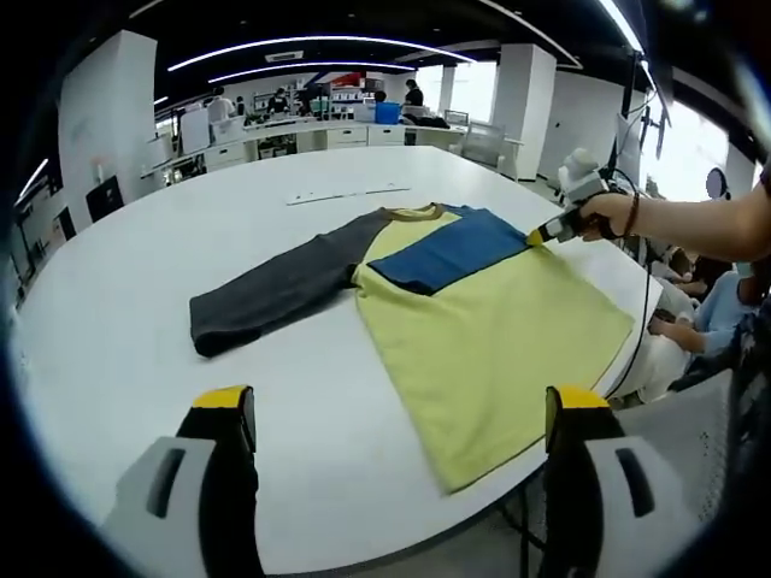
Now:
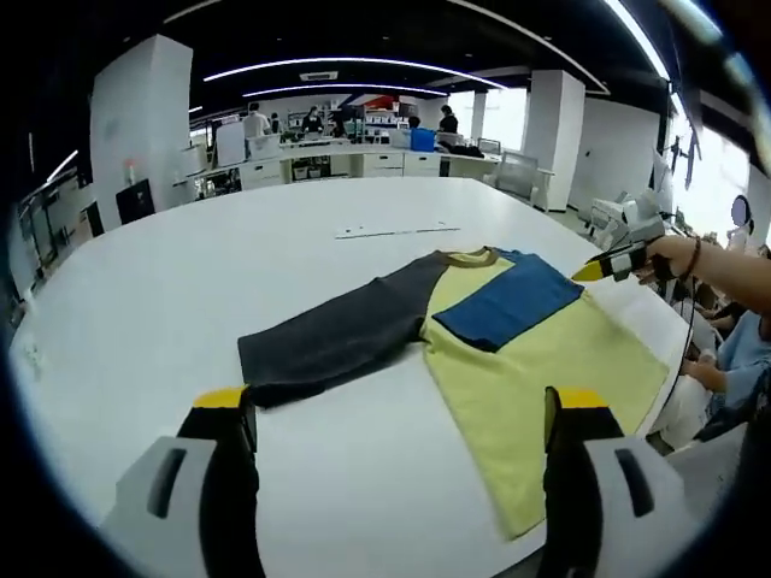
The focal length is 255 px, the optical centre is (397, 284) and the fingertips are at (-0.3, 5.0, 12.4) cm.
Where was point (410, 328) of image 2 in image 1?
[342, 274]
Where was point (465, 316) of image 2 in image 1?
[402, 263]
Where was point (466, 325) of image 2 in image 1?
[402, 271]
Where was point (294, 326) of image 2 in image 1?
[238, 284]
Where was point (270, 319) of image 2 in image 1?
[219, 280]
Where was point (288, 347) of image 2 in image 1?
[231, 301]
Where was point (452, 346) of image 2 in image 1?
[385, 290]
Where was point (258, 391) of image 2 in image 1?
[201, 340]
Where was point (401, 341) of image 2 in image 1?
[334, 287]
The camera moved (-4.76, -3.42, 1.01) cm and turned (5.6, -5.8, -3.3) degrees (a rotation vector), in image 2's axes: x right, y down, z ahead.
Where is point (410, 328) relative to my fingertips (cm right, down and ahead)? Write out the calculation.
Same point in image 1: (342, 274)
Lens distortion: small
With the camera's turn undone = (342, 274) rotated by (-5.6, 5.8, 3.3) degrees = (368, 297)
Disparity in x = 368 - 410 = -42 px
Pixels from centre = 368 - 397 = -29 px
Depth = (focal length * move right - pixels from centre * move ahead) / disparity = (255 * (-4.76) - (-29) * 1.01) / (-42) = (-1213.8 - (-29.29)) / (-42) = -1184.51 / (-42) = 28.2 cm
Right of the camera = (x - centre x) * depth / focal length = (410 - 397) * 28.2 / 255 = 1.4 cm
Down from the camera = (y - centre y) * depth / focal length = (328 - 284) * 28.2 / 255 = 4.9 cm
From the fingertips = (right, down, depth) - fingertips = (1.4, 4.9, 28.2) - (-0.3, 5.0, 12.4) = (1.7, -0.1, 15.8) cm
Between the fingers? no
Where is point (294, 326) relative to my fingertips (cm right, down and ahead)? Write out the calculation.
Same point in image 1: (238, 284)
Lens distortion: too large to triangulate
Depth ~ 28.5 cm
Right of the camera ~ -12.3 cm
Down from the camera ~ 5.0 cm
From the fingertips = (right, down, depth) - fingertips = (-12.3, 5.0, 28.5) - (-0.3, 5.0, 12.4) = (-12.0, 0.0, 16.1) cm
Between the fingers? no
